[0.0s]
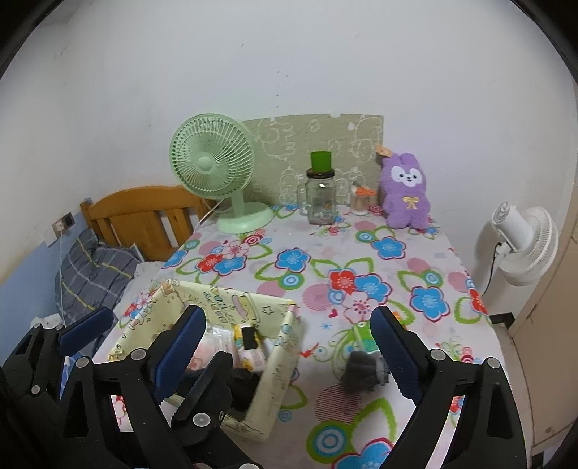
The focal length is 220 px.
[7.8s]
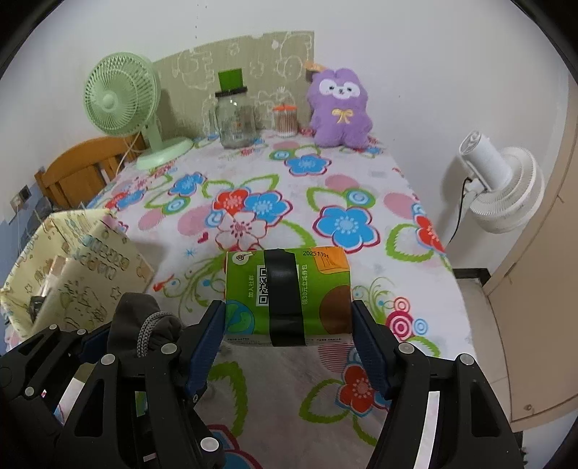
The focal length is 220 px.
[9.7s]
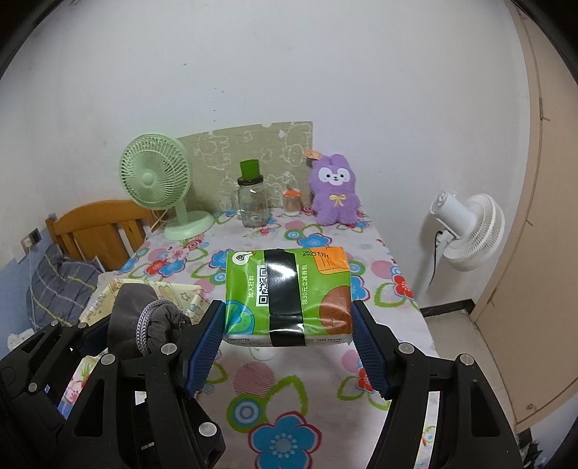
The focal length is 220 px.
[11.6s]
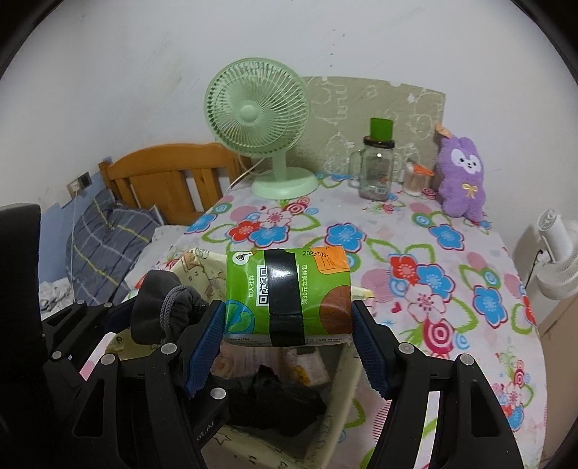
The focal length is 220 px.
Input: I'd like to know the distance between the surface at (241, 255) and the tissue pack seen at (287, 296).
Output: 36 mm.
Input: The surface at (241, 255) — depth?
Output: 128 mm.
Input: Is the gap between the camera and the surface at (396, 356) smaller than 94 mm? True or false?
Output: True.
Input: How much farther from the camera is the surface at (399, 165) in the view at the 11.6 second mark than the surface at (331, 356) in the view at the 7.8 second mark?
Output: 369 mm.
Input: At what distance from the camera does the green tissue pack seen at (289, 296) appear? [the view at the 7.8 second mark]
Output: 115 mm.
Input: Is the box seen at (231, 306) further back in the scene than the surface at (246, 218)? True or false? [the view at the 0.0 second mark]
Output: False.
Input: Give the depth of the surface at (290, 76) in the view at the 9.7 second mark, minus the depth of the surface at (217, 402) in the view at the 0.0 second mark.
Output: 445 mm.
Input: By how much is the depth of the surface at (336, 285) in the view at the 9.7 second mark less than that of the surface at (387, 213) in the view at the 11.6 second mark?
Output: 319 mm.
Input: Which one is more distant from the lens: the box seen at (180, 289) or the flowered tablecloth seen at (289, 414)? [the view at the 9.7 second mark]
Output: The box.
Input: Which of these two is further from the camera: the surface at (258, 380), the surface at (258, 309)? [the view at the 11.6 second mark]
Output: The surface at (258, 380).
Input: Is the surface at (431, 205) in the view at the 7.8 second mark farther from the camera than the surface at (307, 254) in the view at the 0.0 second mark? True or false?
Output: True.
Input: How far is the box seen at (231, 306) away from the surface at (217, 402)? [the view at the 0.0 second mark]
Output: 209 mm.
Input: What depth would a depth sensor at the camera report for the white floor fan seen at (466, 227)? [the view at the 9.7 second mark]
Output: 547 mm.
